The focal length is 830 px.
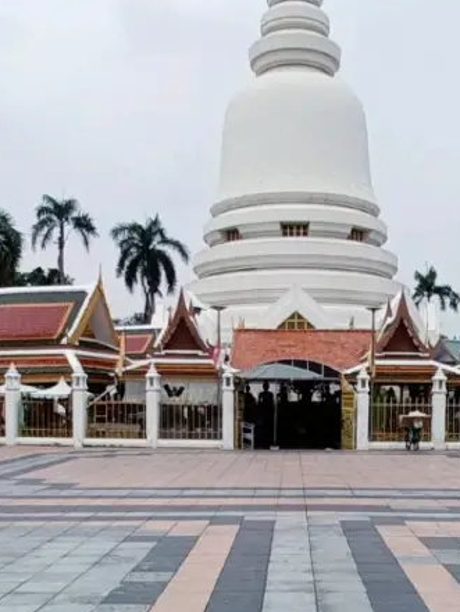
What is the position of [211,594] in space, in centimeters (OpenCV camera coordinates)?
(-13, 222, 643)

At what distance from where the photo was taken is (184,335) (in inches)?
966

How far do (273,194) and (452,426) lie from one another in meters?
14.2

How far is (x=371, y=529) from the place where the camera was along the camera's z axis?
30.6 feet

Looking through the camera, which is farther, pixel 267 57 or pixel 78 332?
pixel 267 57

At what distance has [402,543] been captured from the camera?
8468 millimetres

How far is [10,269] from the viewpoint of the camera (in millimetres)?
45008

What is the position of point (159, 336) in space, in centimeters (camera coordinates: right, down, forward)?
(-215, 93, 2562)

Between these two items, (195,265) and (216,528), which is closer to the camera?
(216,528)

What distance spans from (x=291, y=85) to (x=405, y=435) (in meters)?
18.3

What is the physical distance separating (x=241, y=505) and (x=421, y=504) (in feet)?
8.25

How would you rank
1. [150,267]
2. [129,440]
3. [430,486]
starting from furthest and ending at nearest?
[150,267], [129,440], [430,486]

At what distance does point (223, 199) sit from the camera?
34.7 meters

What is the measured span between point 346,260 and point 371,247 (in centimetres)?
143

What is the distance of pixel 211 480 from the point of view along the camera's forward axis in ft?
46.4

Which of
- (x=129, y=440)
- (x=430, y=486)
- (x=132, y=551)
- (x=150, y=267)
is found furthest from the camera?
(x=150, y=267)

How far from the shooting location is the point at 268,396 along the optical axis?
2330 centimetres

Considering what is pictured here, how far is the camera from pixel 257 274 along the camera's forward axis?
103 feet

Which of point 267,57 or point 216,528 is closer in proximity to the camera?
point 216,528

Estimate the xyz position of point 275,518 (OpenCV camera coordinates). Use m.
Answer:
(0.57, 2.59, 10.12)

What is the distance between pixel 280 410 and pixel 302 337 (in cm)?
277

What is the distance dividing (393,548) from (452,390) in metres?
15.4

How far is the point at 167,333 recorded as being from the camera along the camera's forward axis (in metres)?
24.4
